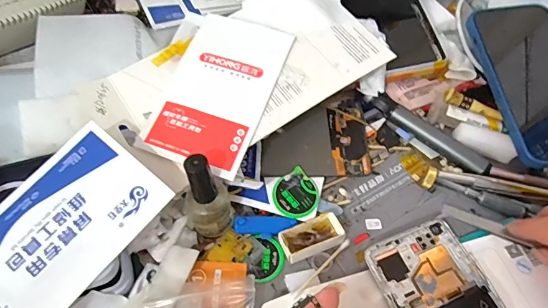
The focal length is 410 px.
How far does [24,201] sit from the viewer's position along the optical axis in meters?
0.263

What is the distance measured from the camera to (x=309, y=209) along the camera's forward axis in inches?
12.97

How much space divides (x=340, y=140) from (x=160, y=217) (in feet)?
0.550

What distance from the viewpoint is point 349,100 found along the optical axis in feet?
1.273

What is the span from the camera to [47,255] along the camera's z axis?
25.1 centimetres

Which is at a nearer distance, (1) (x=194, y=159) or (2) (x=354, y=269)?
(1) (x=194, y=159)

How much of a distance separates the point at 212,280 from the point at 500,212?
24.1 cm

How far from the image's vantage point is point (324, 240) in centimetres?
31.7

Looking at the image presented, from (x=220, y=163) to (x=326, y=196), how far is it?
4.01 inches

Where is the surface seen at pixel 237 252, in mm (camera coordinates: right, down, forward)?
(-29, 77, 315)

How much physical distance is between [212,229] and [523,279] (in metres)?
0.238

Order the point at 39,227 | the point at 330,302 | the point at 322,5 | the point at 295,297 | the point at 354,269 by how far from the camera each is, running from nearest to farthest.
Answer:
the point at 330,302 → the point at 39,227 → the point at 295,297 → the point at 354,269 → the point at 322,5

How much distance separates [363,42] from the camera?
350mm

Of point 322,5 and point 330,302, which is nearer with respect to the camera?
point 330,302

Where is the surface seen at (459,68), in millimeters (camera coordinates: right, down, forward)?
(181, -83, 408)

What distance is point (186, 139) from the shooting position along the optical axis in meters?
0.307

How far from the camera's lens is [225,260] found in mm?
311

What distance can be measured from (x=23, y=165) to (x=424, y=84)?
0.356 m

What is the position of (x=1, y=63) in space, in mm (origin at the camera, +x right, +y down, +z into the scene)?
(-228, -75, 338)

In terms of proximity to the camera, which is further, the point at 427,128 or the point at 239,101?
the point at 427,128

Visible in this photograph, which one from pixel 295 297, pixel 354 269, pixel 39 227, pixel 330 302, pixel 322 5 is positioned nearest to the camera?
pixel 330 302

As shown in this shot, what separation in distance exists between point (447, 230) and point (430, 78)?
15.8 centimetres

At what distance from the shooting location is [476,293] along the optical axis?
0.290 m
